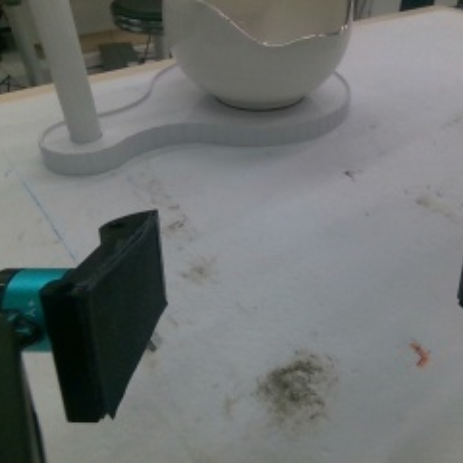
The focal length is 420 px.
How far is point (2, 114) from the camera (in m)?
0.328
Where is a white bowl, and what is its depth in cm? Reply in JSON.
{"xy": [257, 49], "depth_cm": 26.1}
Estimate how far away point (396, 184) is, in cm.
27.1
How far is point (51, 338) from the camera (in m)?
0.067
